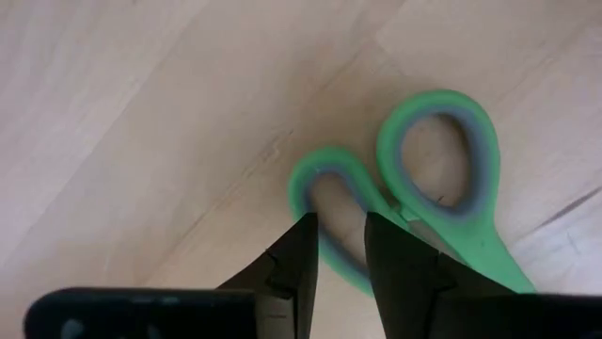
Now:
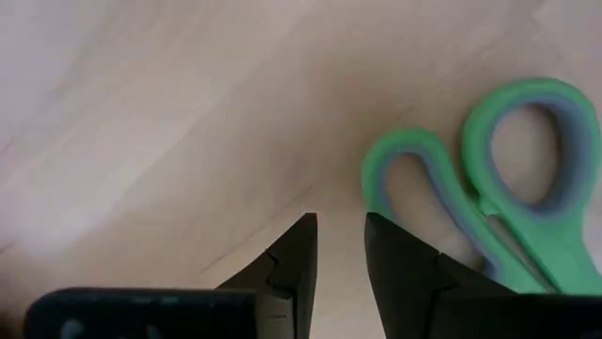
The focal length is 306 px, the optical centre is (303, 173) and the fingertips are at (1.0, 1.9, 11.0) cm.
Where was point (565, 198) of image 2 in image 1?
[476, 199]
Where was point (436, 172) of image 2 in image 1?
[355, 186]
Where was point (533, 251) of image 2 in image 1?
[455, 251]
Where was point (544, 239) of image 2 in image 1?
[463, 239]
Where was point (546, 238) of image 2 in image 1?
[464, 238]
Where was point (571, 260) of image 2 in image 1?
[492, 256]
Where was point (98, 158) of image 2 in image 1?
out of view
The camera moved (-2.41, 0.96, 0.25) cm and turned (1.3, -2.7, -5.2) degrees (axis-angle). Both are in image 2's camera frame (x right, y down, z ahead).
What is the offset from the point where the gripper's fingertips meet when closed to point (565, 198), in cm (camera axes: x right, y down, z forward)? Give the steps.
Match in image 1: (476, 199)
Lens distortion: small
Corrected for the turn = (476, 199) rotated by (-1.3, 2.7, 5.2) degrees = (493, 224)
Shift in x = 493 − 565 = -72 px
Pixels from centre = 493 − 303 = 190 px
Depth = (focal length × move right − pixels from centre × move ahead) / shift = (306 × (-2.41) − 190 × 0.25) / (-72) = (-737.46 − 47.5) / (-72) = -784.96 / (-72) = 10.9 cm
Right of the camera ≈ 9.5 cm
Down from the camera ≈ 0.9 cm
Offset = (right, down, depth) − fingertips = (9.5, 0.9, 10.9) − (1.0, 1.9, 11.0) = (8.5, -1.0, -0.1) cm
Between the fingers? no
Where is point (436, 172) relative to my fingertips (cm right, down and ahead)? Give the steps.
Match in image 1: (355, 186)
Lens distortion: small
Corrected for the turn = (355, 186) rotated by (-1.3, 2.7, 5.2) degrees = (368, 198)
Shift in x = 368 − 436 = -68 px
Pixels from centre = 368 − 303 = 65 px
Depth = (focal length × move right − pixels from centre × move ahead) / shift = (306 × (-2.41) − 65 × 0.25) / (-68) = (-737.46 − 16.25) / (-68) = -753.71 / (-68) = 11.1 cm
Right of the camera = (x − centre x) × depth / focal length = (436 − 303) × 11.1 / 306 = 4.8 cm
Down from the camera = (y − centre y) × depth / focal length = (172 − 173) × 11.1 / 306 = 0.0 cm
Offset = (right, down, depth) − fingertips = (4.8, 0.0, 11.1) − (1.0, 1.9, 11.0) = (3.8, -1.9, 0.1) cm
Between the fingers? maybe
